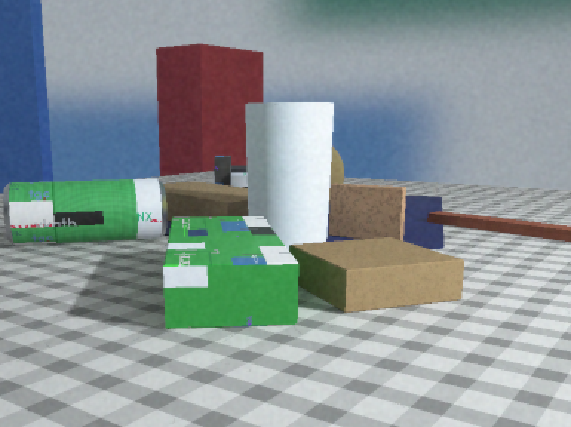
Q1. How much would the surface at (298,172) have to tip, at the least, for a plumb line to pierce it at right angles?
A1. 88°.

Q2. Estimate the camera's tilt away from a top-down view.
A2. 82°.

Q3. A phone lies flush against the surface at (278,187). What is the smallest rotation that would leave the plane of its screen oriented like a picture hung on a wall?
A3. 2°.

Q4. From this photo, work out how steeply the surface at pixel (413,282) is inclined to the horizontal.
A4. 90°.

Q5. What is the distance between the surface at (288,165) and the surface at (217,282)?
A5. 20.5 cm.

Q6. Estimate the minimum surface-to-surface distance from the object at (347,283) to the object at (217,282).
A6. 1.0 cm.

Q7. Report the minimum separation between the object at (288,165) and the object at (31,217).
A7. 7.1 cm.

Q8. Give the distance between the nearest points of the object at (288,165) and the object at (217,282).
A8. 3.5 cm.

